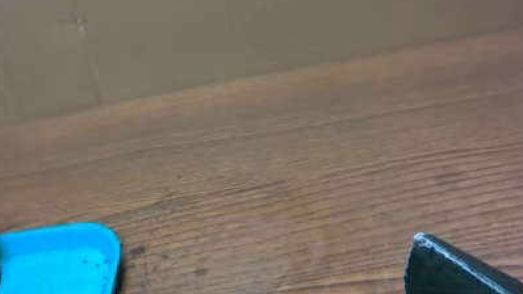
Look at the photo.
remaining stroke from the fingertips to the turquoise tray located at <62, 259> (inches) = 7.8
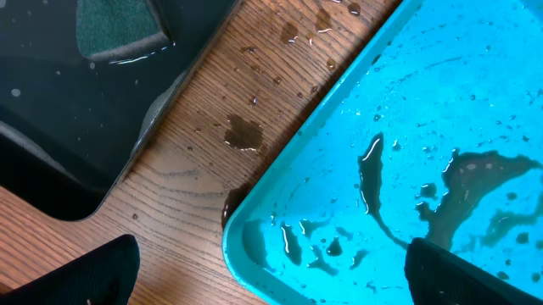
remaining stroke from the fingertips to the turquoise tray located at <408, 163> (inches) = 4.5
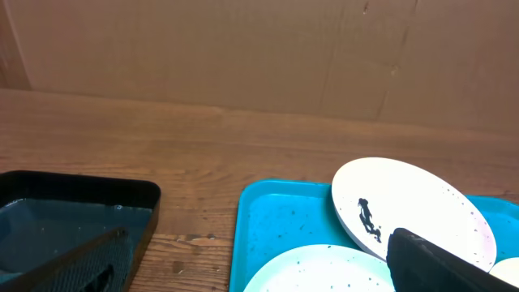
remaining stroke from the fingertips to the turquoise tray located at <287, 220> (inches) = 7.1
